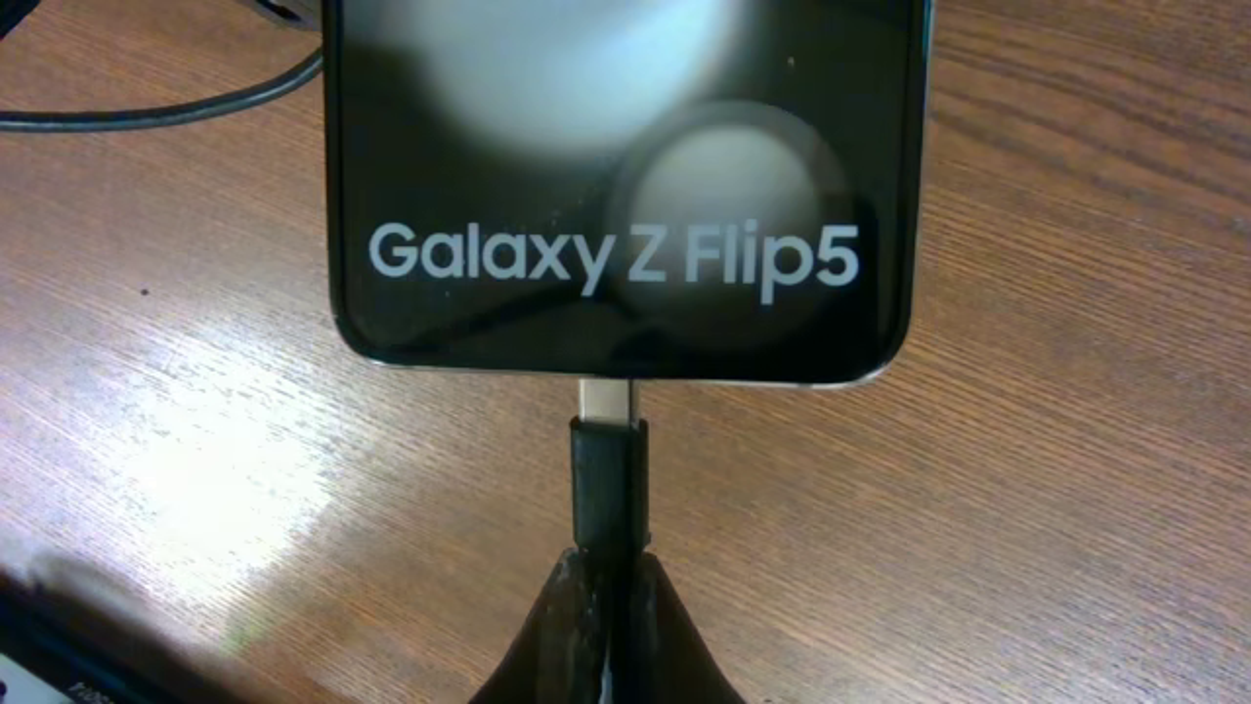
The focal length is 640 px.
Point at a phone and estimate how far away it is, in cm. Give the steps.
Position in the image: (622, 167)
Edges: (329, 192), (919, 192)
Size in the image = 919 - 329 = 590 px
Actual size ≈ 7.0 cm
Distance = focal length × actual size / size in the image = 640 × 7.0 / 590 = 7.6 cm
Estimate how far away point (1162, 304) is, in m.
0.192
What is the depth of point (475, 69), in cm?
7.4
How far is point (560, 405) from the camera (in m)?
0.236
